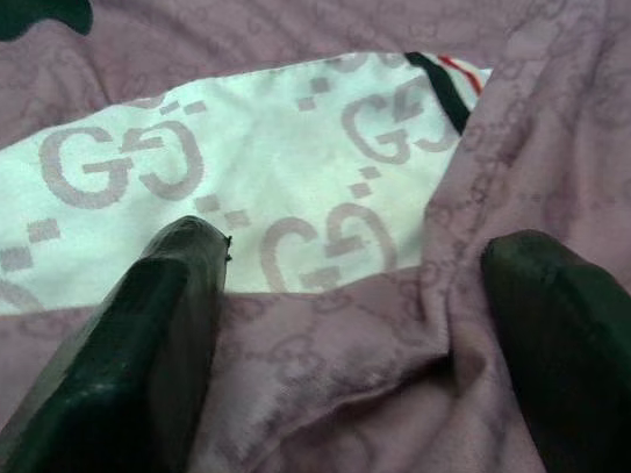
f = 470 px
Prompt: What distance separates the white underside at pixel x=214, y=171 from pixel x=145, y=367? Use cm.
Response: About 8 cm, straight-line.

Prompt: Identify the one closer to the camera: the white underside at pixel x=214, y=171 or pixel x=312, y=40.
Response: The white underside at pixel x=214, y=171 is closest.

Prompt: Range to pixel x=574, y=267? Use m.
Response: Roughly 0.08 m from the viewpoint.

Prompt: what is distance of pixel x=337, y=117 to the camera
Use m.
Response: About 0.15 m from the camera.

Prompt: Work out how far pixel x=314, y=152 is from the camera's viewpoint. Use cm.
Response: It's 14 cm away.

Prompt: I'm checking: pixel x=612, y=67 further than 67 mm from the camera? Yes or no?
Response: Yes

